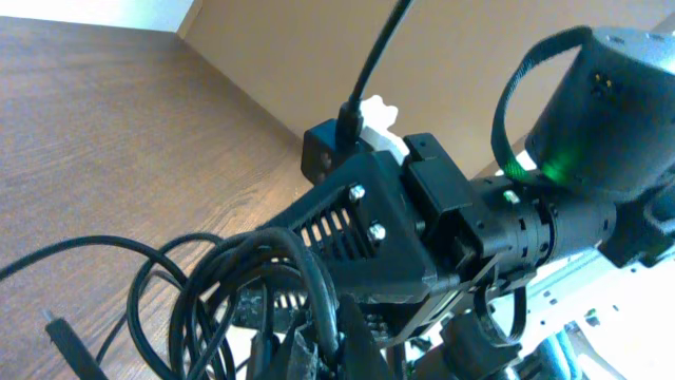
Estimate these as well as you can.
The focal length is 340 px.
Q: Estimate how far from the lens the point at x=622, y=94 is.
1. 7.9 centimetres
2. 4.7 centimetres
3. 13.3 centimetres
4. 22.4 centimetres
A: 3
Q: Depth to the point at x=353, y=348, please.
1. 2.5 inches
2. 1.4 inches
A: 1
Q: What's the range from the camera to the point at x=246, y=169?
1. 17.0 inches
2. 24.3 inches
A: 2
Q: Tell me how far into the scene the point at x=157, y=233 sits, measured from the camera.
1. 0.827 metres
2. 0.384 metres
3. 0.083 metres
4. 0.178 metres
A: 2
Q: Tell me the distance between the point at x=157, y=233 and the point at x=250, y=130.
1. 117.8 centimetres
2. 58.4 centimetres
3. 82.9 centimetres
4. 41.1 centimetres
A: 4
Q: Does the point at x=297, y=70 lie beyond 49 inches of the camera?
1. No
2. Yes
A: 1
